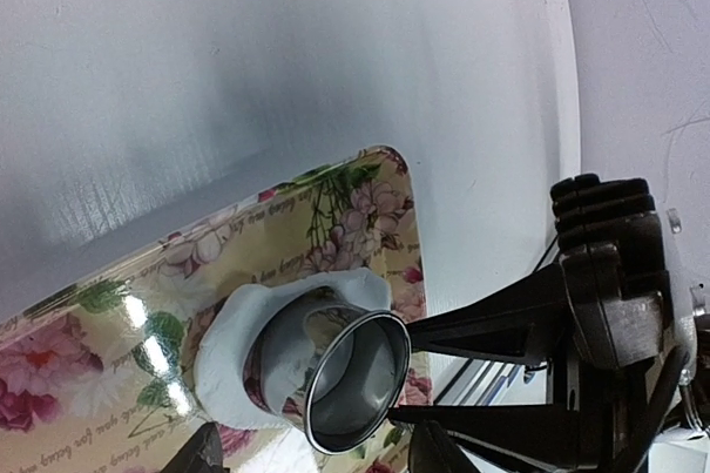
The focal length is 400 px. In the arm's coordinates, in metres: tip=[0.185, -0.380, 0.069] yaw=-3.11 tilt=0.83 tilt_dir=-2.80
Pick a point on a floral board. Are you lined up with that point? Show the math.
Floral board: at (78, 404)
Where the gripper would land, going straight down: (216, 365)
Gap right in the picture ≈ -0.048 m
Gap up in the picture ≈ -0.002 m
Picture right, in the arm's axes = (cos(yaw), sin(yaw)) = (cos(-3.11), sin(-3.11)) = (-1.000, -0.032)
Picture up, in the arm's axes = (-sin(yaw), cos(yaw)) = (0.032, -1.000)
Move = gap right · picture right + gap up · picture up = -0.048 · (-1.000, -0.032) + (-0.002) · (0.032, -1.000) = (0.048, 0.004) m
Target = tip + move = (0.185, -0.380) + (0.048, 0.004) = (0.233, -0.376) m
Distance to move = √(0.048² + 0.004²) = 0.048 m
Lined up (within 0.02 m)? 0.048 ≥ 0.02, so no
